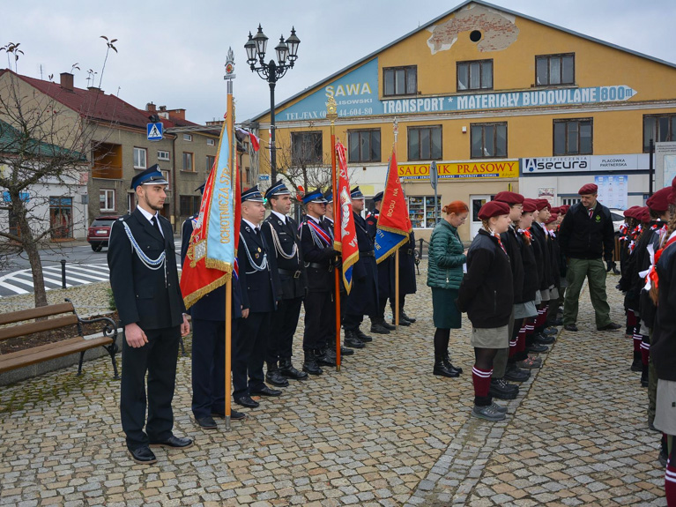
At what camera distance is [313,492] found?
172 inches

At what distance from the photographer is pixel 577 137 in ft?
108

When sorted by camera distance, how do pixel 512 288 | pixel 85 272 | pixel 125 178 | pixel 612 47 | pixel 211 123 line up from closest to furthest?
pixel 512 288 → pixel 85 272 → pixel 612 47 → pixel 125 178 → pixel 211 123

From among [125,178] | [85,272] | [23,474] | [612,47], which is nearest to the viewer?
[23,474]

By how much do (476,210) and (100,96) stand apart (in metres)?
30.6

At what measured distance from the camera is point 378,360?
855cm

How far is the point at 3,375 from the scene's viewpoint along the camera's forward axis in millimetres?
7264

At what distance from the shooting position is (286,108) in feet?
120

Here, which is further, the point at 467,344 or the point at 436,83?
the point at 436,83

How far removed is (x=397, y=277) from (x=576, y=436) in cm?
531

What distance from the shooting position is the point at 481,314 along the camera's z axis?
5.96 metres

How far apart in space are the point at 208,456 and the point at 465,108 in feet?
104

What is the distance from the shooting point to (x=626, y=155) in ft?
106

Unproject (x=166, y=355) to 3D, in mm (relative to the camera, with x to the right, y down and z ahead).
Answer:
(-1451, 863, 5344)

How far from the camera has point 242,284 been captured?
6359 millimetres

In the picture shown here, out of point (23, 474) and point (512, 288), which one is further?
point (512, 288)

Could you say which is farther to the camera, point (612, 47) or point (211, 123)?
point (211, 123)

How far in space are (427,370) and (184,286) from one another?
3.49m

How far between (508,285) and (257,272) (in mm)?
2499

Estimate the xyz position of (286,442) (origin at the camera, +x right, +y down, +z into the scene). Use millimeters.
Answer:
(-435, 1602, 5402)

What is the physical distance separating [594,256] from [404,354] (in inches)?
145

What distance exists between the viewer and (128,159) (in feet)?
155

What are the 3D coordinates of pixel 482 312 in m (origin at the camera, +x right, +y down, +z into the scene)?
(1.35, 0.55, 5.96)
